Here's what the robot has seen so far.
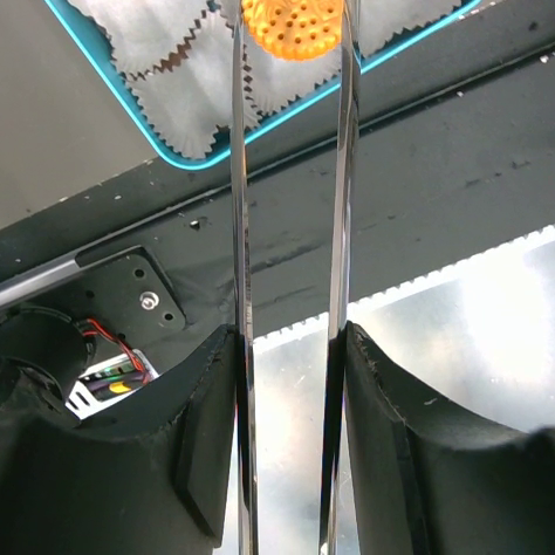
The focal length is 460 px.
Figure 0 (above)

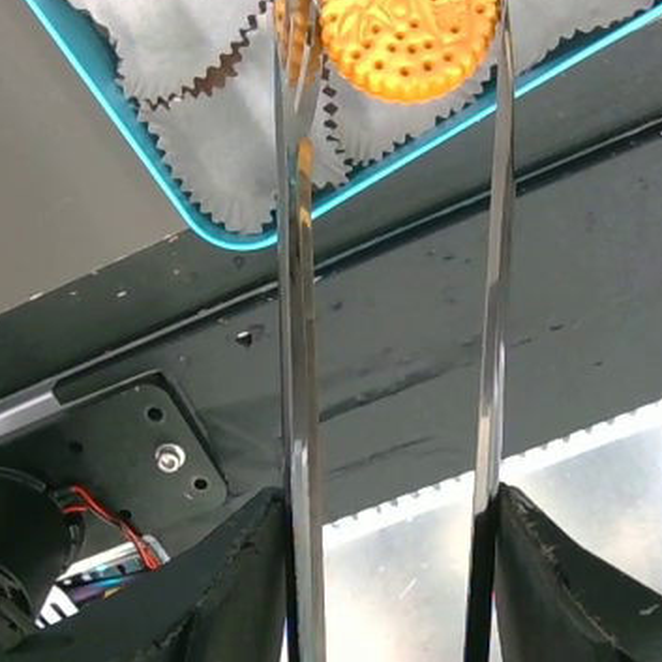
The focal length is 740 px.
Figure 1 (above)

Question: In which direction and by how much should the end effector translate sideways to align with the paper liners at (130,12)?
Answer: Something like 0.08 m to the left.

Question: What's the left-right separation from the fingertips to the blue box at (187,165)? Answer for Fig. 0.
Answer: Looks like 0.05 m to the left.

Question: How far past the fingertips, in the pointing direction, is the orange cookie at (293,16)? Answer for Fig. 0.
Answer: That'd be 0.10 m.

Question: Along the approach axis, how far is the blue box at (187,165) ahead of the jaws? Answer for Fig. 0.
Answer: Close to 0.11 m.

